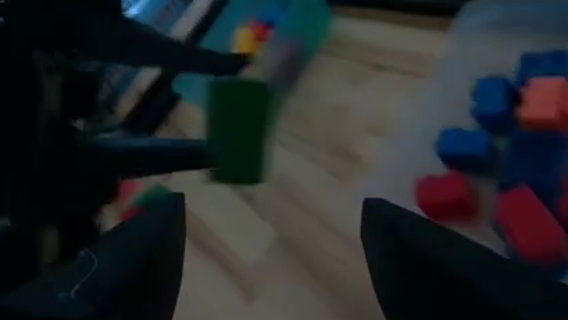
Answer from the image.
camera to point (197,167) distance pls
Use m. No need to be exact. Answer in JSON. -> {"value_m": 0.15}
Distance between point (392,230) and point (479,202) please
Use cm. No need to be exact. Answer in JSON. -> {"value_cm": 26}
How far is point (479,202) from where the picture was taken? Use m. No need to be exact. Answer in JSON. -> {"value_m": 0.33}
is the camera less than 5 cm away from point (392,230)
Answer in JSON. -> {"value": false}
